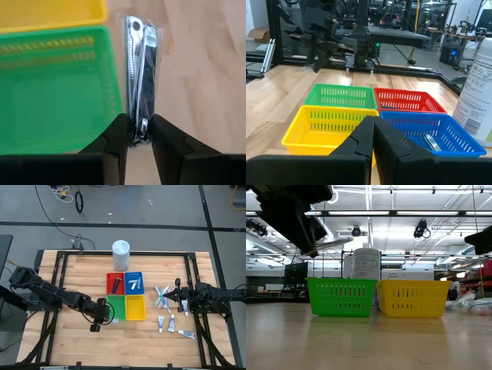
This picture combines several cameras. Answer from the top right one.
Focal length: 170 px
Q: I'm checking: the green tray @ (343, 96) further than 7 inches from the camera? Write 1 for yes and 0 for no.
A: 1
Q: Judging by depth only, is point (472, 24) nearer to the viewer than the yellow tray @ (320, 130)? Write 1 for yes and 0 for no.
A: 0
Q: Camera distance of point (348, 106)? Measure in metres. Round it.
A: 0.43 metres
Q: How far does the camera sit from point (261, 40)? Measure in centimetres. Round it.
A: 418 centimetres
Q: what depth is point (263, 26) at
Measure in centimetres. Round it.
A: 462 centimetres
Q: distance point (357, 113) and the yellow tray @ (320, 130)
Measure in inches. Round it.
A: 3 inches
